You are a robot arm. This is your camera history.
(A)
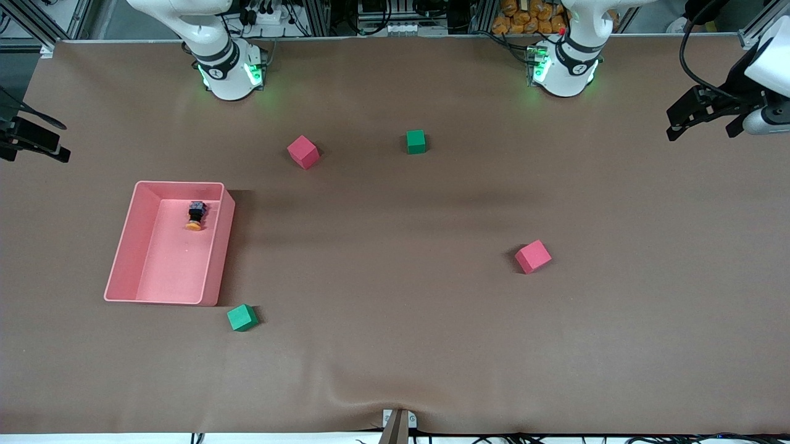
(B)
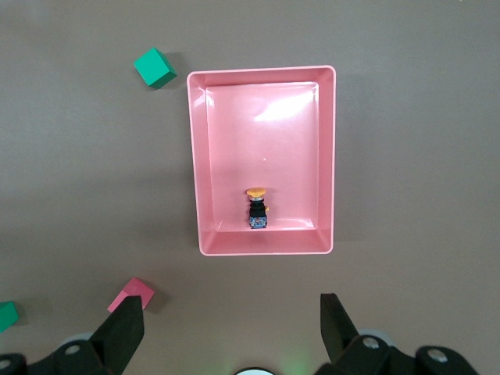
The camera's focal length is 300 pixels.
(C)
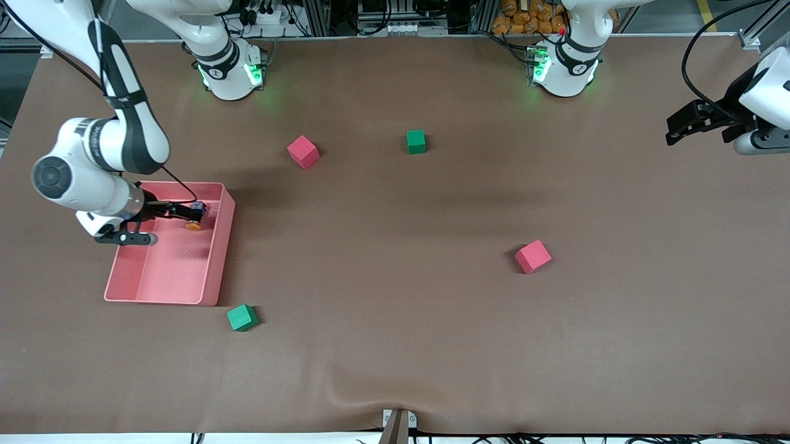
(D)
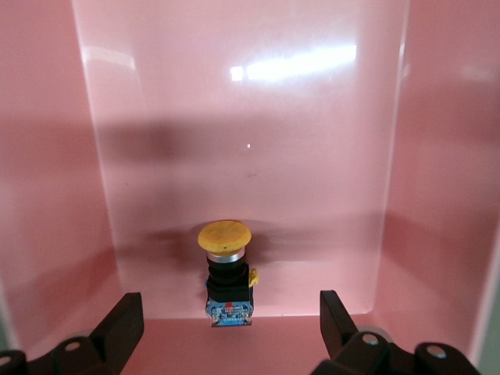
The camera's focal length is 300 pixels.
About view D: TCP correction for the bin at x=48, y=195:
11.1 centimetres left, 5.3 centimetres up.
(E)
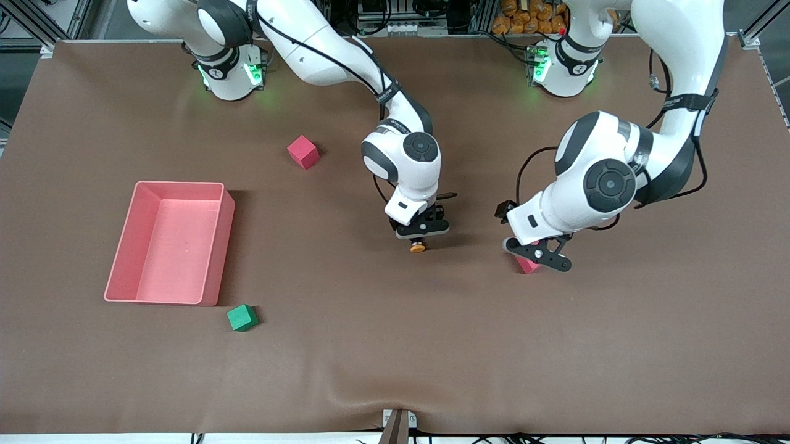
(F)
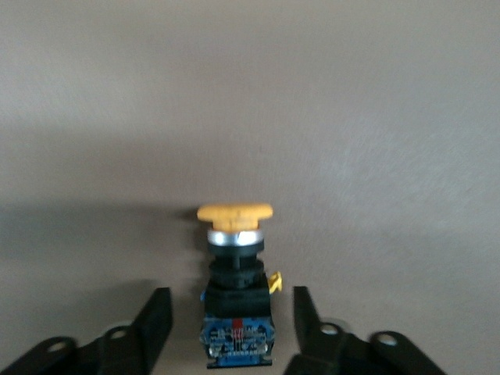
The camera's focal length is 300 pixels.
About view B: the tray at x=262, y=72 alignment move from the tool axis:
3.1 centimetres right, 21.1 centimetres up.
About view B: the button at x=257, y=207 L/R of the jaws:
Right.
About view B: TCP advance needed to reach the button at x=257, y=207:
44.3 centimetres.
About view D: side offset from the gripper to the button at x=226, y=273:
0.7 centimetres left.
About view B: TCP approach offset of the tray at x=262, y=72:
35.9 centimetres.
